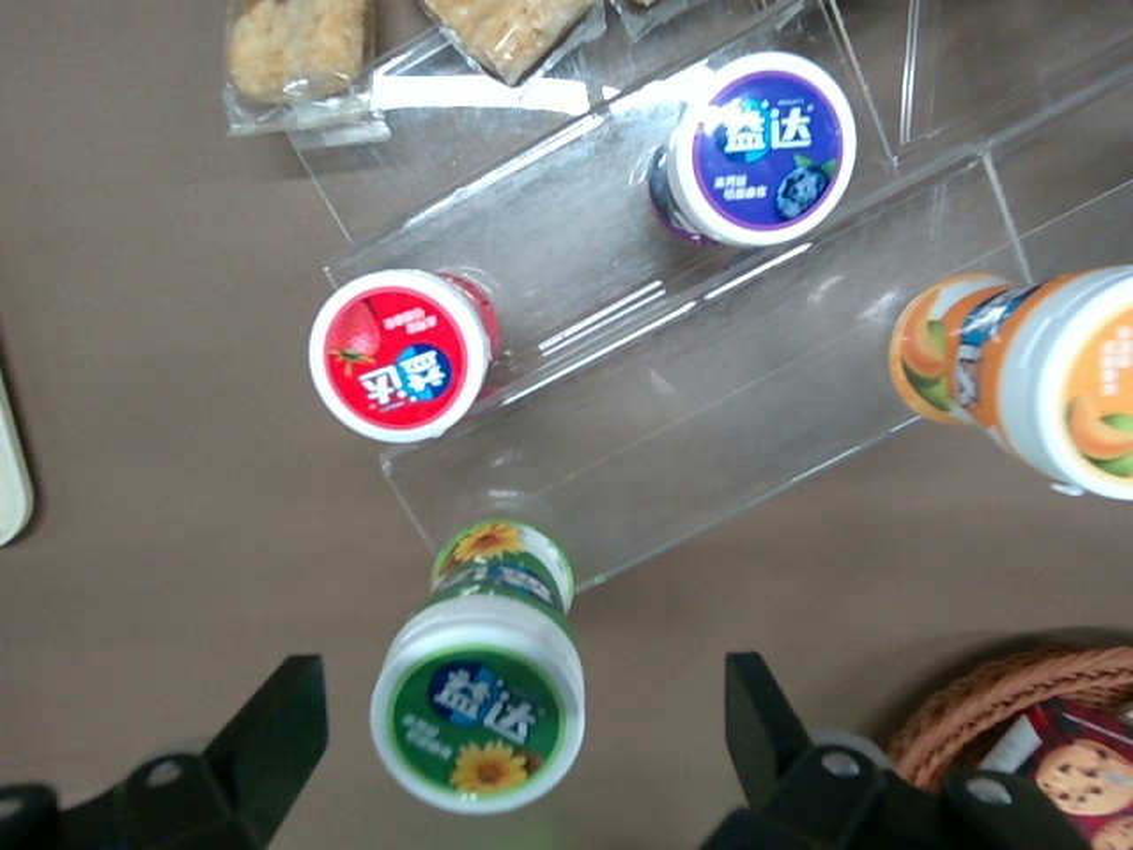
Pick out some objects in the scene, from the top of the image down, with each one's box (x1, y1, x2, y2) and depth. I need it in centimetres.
- clear plastic tray: [328, 0, 1133, 586]; 24.3 cm
- wrapped rice cracker: [225, 0, 374, 133]; 30.5 cm
- white plastic object: [662, 51, 857, 246]; 20.1 cm
- white plastic object: [890, 266, 1133, 499]; 15.7 cm
- white plastic object: [308, 269, 497, 443]; 21.3 cm
- white plastic object: [0, 374, 34, 545]; 39.4 cm
- white plastic object: [370, 521, 584, 815]; 16.9 cm
- brown wicker basket: [889, 646, 1133, 792]; 37.1 cm
- red cookie package: [979, 699, 1133, 850]; 34.3 cm

